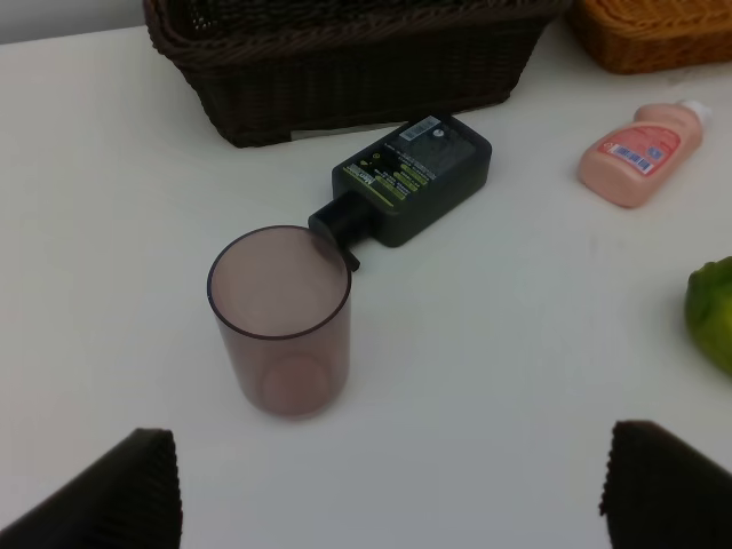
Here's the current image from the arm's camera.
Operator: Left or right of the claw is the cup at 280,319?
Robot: left
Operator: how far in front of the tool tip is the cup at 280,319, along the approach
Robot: approximately 24.9cm
